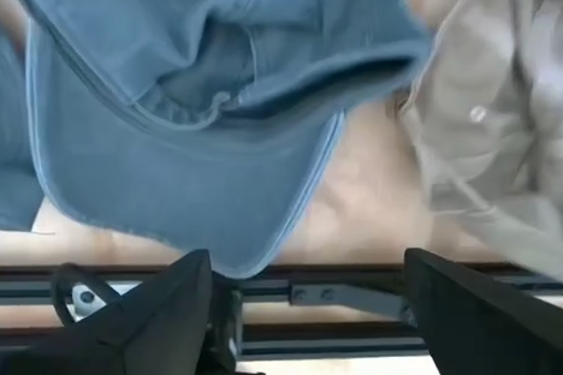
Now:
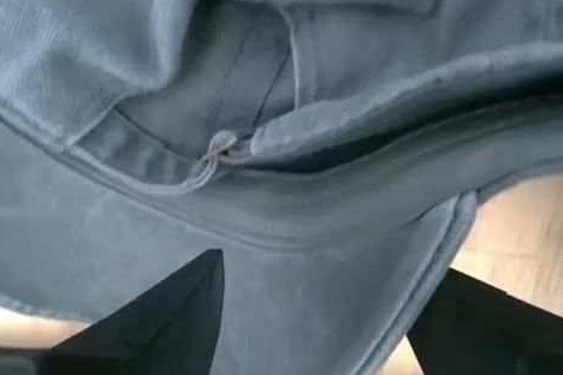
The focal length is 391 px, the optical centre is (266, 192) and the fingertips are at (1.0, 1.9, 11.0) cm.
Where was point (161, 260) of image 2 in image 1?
[174, 176]
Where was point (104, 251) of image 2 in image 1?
[138, 171]
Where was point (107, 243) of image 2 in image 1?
[142, 166]
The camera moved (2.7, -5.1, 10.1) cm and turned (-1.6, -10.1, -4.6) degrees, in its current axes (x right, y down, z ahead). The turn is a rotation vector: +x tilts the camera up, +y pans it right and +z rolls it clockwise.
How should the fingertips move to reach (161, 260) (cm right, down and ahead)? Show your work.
Same point in image 1: (174, 176)
Lens distortion: small
Without the rotation = (174, 176) rotated by (1.6, 10.1, 4.6) degrees = (246, 161)
Shift in y = 161 − 260 = -99 px
Pixels from centre = 161 − 192 = -31 px
Depth = (focal length × move down − pixels from centre × move ahead) ÷ shift = (391 × (-5.1) − (-31) × 10.1) ÷ (-99) = (-1994.1 − (-313.1)) ÷ (-99) = -1681 ÷ (-99) = 17.0 cm
Right of the camera = (x − centre x) × depth ÷ focal length = (161 − 266) × 17.0 ÷ 391 = -4.6 cm
Down from the camera = (y − centre y) × depth ÷ focal length = (260 − 192) × 17.0 ÷ 391 = 3.0 cm
Offset = (right, down, depth) − fingertips = (-4.6, 3.0, 17.0) − (1.0, 1.9, 11.0) = (-5.6, 1.1, 6.0) cm
Is that point where the fingertips would close? no
